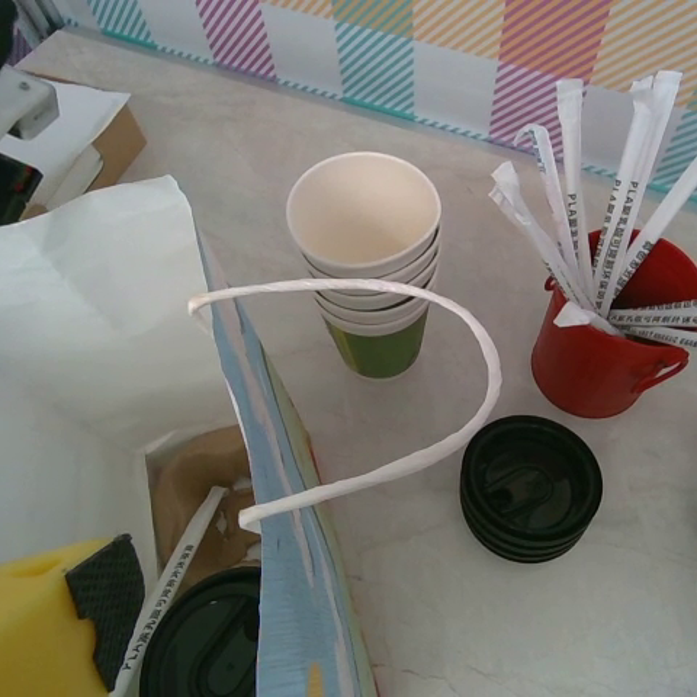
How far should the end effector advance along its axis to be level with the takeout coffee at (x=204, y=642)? 4.1 in
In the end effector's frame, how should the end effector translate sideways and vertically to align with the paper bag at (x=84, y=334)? 5.9 in left, 1.4 in down
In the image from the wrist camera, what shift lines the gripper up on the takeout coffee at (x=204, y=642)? 3.8 in left, 6.4 in down
